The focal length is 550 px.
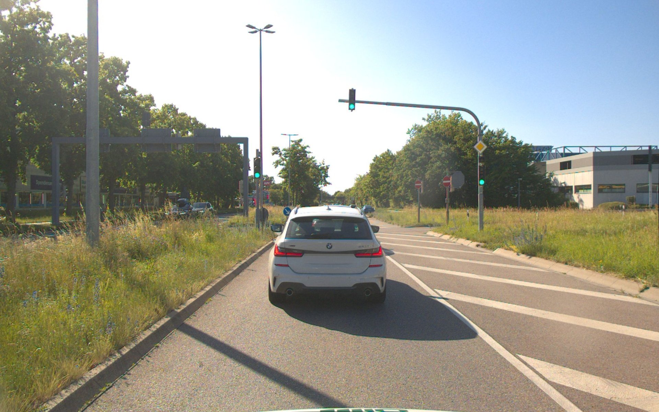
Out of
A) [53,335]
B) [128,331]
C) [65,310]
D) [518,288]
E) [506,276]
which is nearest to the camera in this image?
[53,335]

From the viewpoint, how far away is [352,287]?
758 cm

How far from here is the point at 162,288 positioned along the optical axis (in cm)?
781

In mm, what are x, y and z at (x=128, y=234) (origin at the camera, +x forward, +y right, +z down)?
(12561, -4687, 681)

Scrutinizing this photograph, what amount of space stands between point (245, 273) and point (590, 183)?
76240 millimetres

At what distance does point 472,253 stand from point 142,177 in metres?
58.1

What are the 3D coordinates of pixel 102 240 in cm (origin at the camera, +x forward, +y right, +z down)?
(1115, -467, 72)

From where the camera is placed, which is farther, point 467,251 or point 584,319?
point 467,251

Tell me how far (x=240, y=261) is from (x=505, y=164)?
67744mm

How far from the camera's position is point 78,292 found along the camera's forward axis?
748 cm

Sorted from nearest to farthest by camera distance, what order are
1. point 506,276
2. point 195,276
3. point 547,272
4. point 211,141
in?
point 195,276 < point 506,276 < point 547,272 < point 211,141

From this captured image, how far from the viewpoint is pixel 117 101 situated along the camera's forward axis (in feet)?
196

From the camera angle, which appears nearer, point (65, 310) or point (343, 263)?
point (65, 310)

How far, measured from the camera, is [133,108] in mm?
62066

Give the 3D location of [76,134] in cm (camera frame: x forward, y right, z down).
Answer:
(4806, -2242, -566)

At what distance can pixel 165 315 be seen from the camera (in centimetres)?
702

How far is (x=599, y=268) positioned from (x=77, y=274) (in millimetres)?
10413

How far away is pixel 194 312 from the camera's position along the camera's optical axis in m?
7.64

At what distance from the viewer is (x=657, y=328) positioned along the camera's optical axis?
7091mm

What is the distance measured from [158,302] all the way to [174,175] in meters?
66.6

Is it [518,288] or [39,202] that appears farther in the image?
[39,202]

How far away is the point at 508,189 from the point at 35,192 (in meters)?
58.6

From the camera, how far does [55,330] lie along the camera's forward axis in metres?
5.01
